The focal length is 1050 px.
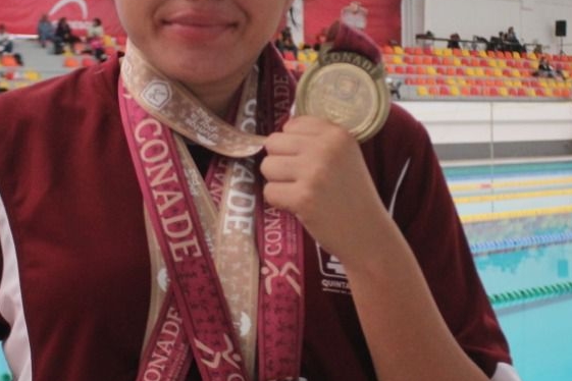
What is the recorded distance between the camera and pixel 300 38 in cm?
2207

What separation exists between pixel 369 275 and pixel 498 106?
2083cm

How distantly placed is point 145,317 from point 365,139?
27 centimetres

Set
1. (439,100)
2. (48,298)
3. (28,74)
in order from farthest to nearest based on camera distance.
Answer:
1. (439,100)
2. (28,74)
3. (48,298)

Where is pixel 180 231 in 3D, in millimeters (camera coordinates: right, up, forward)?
(-102, -40, 1018)

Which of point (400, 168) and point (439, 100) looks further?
point (439, 100)

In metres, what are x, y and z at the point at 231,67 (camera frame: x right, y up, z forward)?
(-0.05, 0.12, 1.07)

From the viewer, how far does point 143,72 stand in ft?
3.55

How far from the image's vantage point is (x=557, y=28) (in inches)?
1098

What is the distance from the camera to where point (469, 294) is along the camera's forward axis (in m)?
1.12

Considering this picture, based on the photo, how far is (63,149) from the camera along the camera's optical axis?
1.04 metres

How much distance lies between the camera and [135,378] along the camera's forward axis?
0.99m

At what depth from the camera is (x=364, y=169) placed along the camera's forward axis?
0.94 m

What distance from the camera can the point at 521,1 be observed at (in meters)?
27.3

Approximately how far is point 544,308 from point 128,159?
5.73 metres

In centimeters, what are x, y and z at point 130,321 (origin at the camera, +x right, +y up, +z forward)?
(-15, -12, 99)

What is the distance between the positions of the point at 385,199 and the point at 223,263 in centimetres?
18

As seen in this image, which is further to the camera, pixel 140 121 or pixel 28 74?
pixel 28 74

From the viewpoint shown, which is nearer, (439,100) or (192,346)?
(192,346)

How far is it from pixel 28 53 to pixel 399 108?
17336mm

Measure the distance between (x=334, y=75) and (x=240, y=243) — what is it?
202 mm

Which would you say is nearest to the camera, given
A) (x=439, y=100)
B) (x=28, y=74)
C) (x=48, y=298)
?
(x=48, y=298)

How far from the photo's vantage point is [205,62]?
1055 mm
